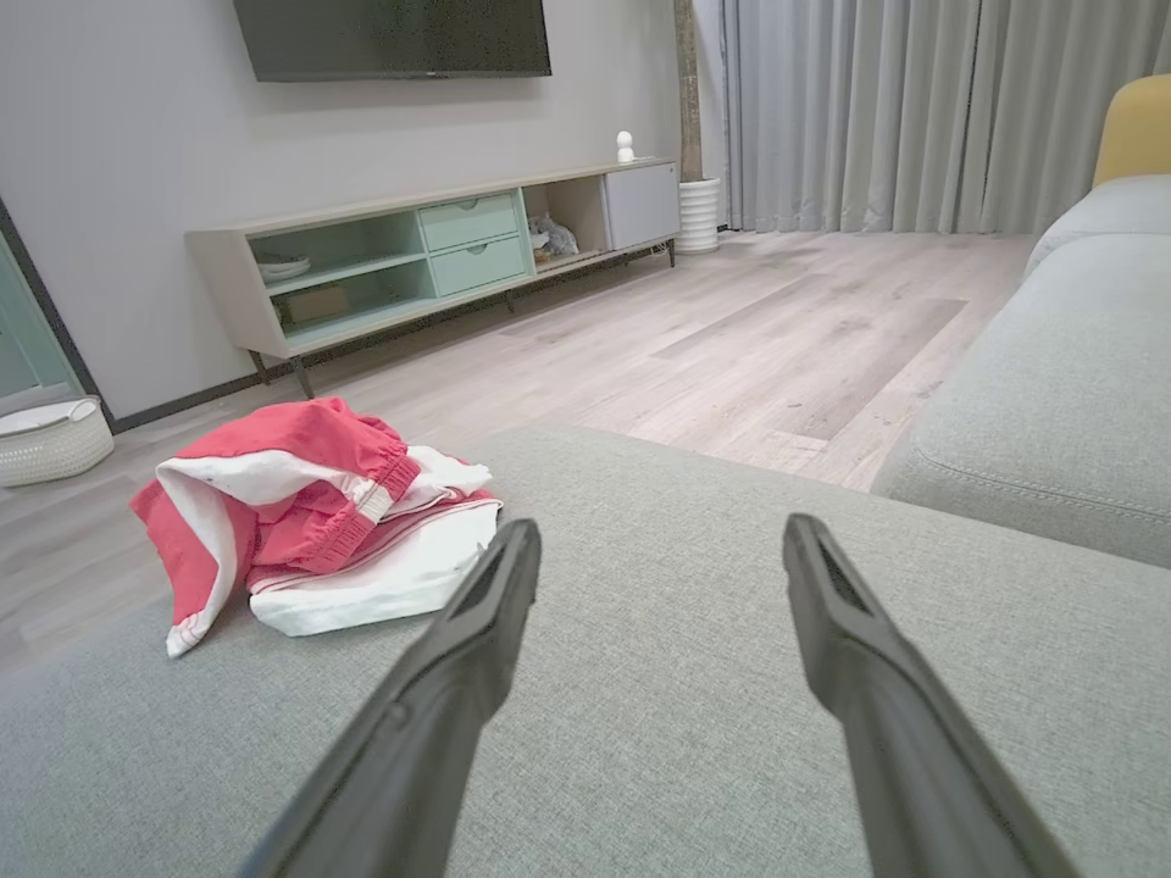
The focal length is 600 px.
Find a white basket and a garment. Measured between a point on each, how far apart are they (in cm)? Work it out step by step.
White basket: pixel (37, 443), depth ≈ 149.8 cm
Garment: pixel (298, 523), depth ≈ 37.6 cm
Difference across the image ≈ 137.7 cm
Depth difference = 149.8 − 37.6 = 112.2 cm
Straight-line distance = √(difference across the image² + depth difference²) = √(137.7² + 112.2²) = 177.6 cm
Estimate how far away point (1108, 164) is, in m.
2.247
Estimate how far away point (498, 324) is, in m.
2.435
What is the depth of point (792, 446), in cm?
128.4
